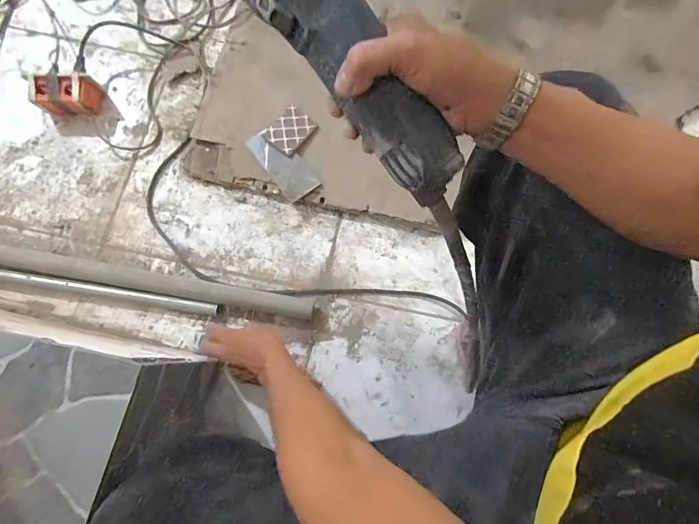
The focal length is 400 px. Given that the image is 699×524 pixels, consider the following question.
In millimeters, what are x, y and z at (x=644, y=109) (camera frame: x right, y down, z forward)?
(590, -305, 803)

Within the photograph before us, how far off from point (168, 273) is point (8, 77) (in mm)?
526

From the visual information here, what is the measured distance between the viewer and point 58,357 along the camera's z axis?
419 mm

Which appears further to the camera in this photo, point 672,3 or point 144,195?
point 672,3

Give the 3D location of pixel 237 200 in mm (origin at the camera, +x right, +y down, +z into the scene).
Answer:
(-212, -117, 756)

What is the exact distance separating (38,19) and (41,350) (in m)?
0.781

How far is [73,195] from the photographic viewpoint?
0.742 meters

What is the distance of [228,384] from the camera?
0.691 m

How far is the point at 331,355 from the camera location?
69.2cm

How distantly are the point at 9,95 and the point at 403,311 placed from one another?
863 mm

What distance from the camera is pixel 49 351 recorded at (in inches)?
16.46

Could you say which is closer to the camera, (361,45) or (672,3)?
(361,45)

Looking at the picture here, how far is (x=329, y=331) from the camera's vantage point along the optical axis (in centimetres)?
70.1

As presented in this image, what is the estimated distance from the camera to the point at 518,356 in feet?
1.355

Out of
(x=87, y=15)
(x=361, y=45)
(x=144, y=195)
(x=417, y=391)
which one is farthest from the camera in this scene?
(x=87, y=15)

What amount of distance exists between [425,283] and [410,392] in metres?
0.191

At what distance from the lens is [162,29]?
83.2 centimetres

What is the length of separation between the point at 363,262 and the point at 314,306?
12.1 cm

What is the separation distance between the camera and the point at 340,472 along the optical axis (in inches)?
11.39

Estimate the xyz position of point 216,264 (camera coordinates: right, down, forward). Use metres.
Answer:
(-0.240, 0.005, 0.723)

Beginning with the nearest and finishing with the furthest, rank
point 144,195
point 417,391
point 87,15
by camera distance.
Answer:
point 417,391
point 144,195
point 87,15

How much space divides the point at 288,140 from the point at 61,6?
0.574 meters

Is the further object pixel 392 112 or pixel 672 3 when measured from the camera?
pixel 672 3
